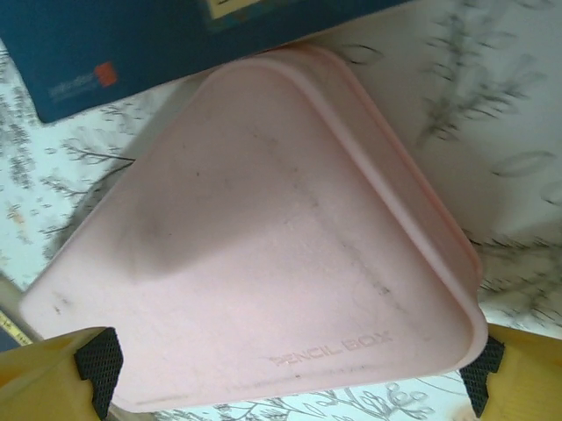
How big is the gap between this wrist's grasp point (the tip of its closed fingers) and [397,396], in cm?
7.3

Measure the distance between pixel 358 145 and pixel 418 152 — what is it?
0.02 meters

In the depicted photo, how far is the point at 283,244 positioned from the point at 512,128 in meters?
0.06

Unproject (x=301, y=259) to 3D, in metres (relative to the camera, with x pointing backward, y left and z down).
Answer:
(-0.085, -0.004, 0.012)

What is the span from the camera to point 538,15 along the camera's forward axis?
0.06 meters

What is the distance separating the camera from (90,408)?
81 mm

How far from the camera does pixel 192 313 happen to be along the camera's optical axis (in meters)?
0.12

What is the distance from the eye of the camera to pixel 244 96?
0.07 m

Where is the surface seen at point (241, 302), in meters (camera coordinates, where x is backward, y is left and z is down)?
(-0.102, 0.013, 0.027)

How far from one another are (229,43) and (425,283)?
0.08 m

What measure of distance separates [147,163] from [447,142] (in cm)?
7.9

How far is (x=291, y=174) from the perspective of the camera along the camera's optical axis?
0.251 feet

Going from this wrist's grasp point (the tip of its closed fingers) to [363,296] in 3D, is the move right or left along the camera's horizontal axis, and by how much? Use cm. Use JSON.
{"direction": "right", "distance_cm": 1.8}

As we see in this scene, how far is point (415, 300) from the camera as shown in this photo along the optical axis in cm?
7.7

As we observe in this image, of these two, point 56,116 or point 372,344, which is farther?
point 56,116

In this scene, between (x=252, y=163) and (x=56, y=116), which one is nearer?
(x=252, y=163)

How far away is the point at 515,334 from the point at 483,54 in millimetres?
64

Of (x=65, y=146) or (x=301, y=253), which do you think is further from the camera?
(x=65, y=146)

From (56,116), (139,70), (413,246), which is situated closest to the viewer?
(413,246)

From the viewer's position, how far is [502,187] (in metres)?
0.08

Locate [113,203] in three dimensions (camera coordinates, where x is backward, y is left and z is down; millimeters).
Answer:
(-108, 54, -2)

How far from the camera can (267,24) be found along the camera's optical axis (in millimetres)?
82

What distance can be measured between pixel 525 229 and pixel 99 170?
0.483ft

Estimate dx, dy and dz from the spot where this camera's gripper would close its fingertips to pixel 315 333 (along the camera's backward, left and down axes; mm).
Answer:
(-2, -8, -1)

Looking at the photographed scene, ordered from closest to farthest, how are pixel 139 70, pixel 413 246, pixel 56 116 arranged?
1. pixel 413 246
2. pixel 139 70
3. pixel 56 116

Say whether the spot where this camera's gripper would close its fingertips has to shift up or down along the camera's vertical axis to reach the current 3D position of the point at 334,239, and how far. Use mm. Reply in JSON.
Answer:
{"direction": "up", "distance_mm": 29}

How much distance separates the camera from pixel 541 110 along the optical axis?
0.07 meters
